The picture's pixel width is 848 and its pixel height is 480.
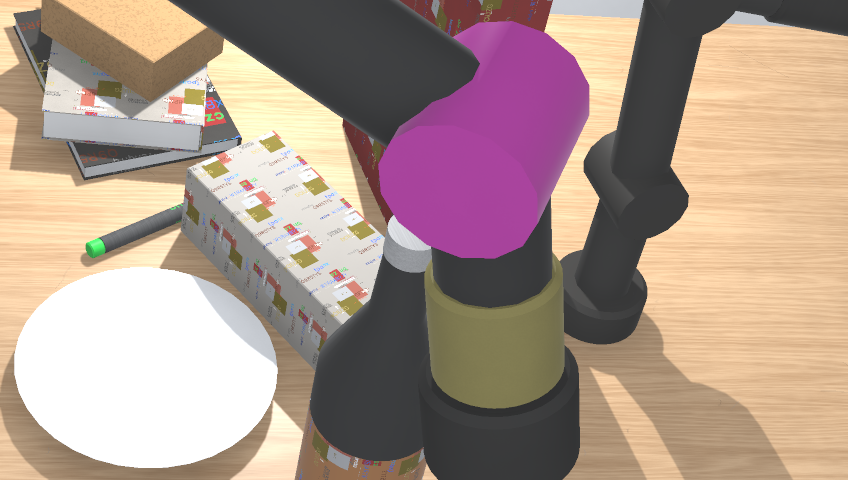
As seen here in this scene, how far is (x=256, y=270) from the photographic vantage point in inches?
50.81

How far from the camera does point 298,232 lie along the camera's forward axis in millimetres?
1283

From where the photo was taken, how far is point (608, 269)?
1306 millimetres

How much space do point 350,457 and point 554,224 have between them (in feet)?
1.398

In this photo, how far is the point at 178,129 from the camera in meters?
1.380

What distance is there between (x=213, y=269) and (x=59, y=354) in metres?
0.141

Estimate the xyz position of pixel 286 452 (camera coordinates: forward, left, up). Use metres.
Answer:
(1.230, 0.092, -0.142)

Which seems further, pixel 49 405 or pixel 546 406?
pixel 49 405

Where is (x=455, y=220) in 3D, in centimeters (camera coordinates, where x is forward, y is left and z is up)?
(75.8, -1.3, 0.8)

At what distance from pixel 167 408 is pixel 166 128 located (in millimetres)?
245

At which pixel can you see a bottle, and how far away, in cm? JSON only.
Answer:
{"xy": [373, 378], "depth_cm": 101.3}

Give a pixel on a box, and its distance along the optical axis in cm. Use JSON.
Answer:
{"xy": [282, 239], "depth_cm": 127.6}

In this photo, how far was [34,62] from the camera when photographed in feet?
4.748

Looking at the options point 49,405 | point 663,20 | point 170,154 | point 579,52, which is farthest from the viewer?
point 579,52

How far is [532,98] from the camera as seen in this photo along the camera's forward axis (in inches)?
29.51

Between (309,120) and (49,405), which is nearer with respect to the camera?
(49,405)

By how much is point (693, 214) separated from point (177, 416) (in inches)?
18.32

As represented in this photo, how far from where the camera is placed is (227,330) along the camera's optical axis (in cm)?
128.2

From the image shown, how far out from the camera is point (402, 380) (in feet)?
3.328
